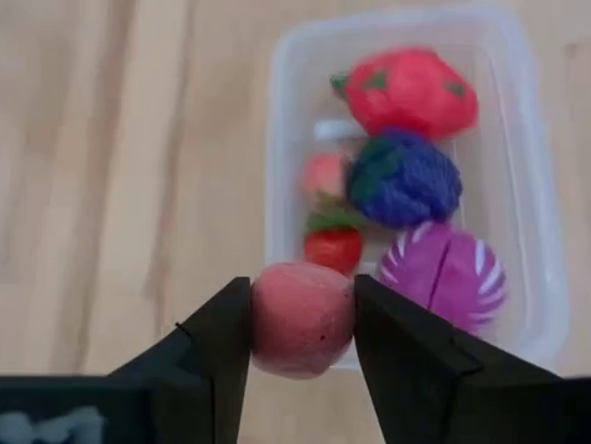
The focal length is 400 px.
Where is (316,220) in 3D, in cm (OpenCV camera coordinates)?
(1.0, -0.1, 20.5)

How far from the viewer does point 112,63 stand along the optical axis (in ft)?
0.924

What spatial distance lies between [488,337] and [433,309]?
0.028m

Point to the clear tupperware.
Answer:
(527, 247)

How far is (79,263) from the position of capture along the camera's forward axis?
0.814 feet

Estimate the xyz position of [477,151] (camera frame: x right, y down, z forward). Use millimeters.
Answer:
(103, -40, 237)

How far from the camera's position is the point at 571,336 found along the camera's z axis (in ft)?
0.692

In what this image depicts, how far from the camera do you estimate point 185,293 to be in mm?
236

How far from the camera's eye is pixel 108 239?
249 millimetres

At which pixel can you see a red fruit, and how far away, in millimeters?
(413,91), 201 millimeters

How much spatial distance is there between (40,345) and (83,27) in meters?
0.234

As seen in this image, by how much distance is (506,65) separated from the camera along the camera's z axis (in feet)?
0.657

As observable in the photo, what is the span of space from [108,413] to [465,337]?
0.196 ft

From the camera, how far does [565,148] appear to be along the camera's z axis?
233 mm

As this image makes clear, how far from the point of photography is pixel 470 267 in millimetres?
180

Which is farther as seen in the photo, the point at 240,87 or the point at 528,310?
the point at 240,87

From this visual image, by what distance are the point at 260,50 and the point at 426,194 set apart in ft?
0.508

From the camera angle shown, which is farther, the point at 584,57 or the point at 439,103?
the point at 584,57

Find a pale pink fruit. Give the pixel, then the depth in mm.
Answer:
[300,318], 95 mm

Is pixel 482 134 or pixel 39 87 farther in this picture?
pixel 39 87

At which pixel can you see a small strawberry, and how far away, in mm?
(333, 244), 203 mm
